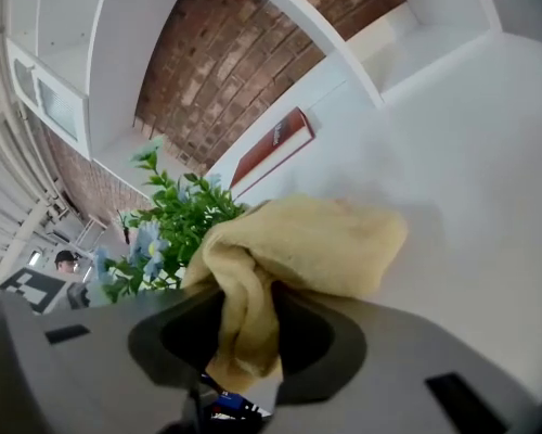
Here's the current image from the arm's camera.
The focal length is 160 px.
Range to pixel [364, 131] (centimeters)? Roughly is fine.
The camera is 21 cm from pixel [364, 131].

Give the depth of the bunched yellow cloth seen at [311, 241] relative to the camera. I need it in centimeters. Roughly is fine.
Roughly 10 cm from the viewpoint.

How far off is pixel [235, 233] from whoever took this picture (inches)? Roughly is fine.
4 in.

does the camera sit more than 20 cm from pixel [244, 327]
no

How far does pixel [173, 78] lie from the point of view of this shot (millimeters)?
Looks like 420 mm.

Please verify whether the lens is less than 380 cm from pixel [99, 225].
yes

